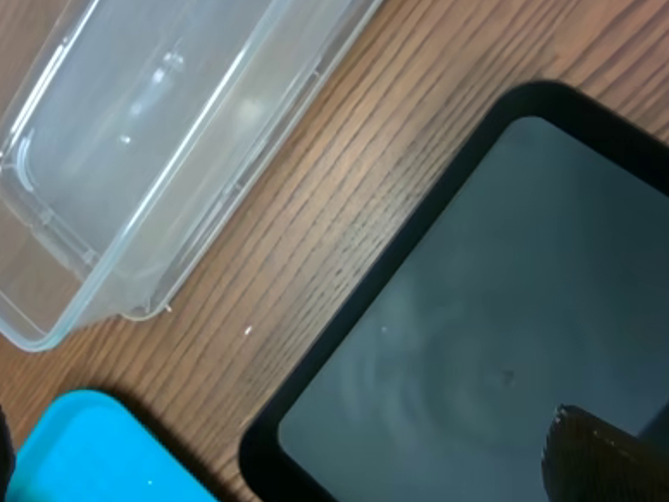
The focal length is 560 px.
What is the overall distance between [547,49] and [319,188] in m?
0.146

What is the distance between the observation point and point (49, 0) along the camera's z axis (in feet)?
1.262

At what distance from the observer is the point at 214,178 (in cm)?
32.8

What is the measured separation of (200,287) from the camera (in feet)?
1.190

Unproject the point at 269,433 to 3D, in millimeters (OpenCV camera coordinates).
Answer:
(-41, 114, 350)

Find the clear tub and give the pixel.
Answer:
(142, 111)

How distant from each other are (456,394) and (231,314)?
5.63 inches

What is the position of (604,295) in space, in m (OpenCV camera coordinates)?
(0.138, 0.023, 0.305)

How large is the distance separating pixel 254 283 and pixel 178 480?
0.466 ft

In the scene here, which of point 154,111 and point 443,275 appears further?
point 154,111

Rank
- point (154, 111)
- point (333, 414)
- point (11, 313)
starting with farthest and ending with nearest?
1. point (154, 111)
2. point (333, 414)
3. point (11, 313)

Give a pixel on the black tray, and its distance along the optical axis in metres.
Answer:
(538, 318), 0.313 metres

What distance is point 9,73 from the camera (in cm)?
39.5

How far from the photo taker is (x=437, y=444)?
32.7 cm

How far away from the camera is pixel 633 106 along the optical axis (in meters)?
0.301

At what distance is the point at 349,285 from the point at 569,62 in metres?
0.171

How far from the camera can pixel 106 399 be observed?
37.4 cm

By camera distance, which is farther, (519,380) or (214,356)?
(214,356)

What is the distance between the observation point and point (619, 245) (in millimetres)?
303
